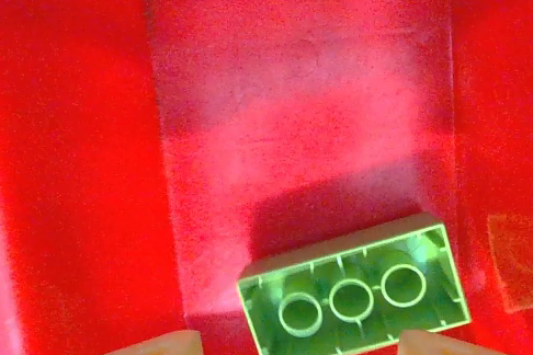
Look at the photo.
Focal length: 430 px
Can you estimate how long the lime brick is? Reply in plain English.
close to 0.064 m
How broad is the lime brick? Reply in plain English.
The lime brick: about 0.032 m.
Which is nearer to us in this shot, the lime brick or the red bin? Reply in plain English.
That's the red bin.
